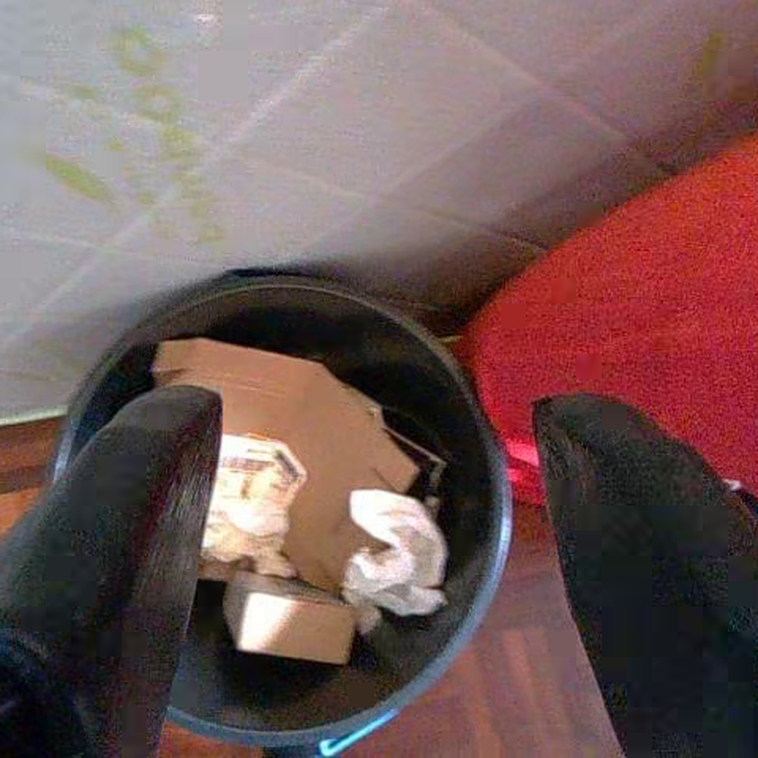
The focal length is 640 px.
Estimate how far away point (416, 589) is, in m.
0.445
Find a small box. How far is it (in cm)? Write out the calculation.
Location: (294, 621)
Edges: (223, 609), (356, 627)
Size in the image = √((356 - 223)² + (627 - 609)²) = 134 px
True size ≈ 10.3 cm
Distance from the camera = focal length · true size / size in the image = 640 · 10.3 / 134 = 49.2 cm
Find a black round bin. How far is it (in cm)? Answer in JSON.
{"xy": [480, 476], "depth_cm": 43.2}
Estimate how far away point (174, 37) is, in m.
0.212
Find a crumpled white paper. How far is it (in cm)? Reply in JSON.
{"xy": [395, 556], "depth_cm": 45.0}
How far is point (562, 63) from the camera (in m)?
0.284
